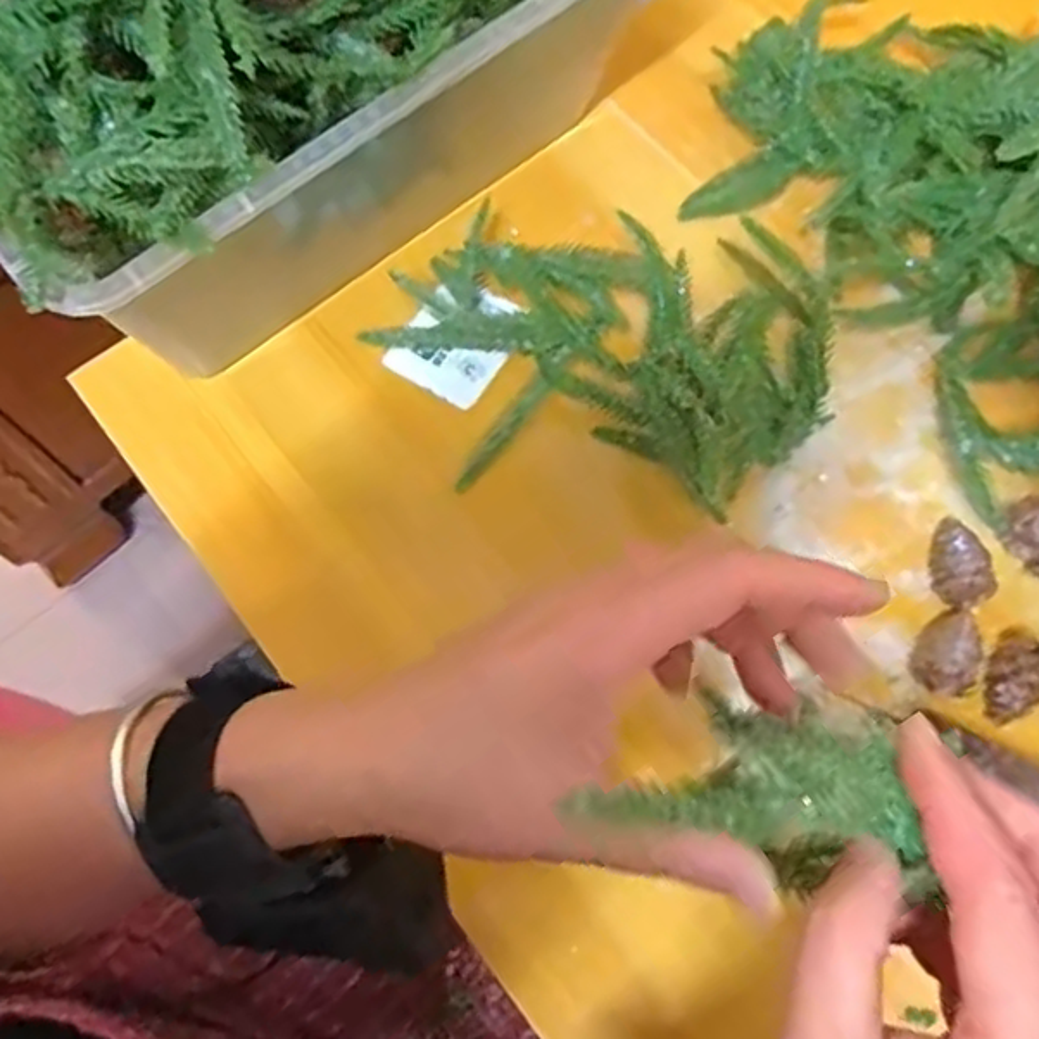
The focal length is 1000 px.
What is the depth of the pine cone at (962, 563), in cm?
40.2
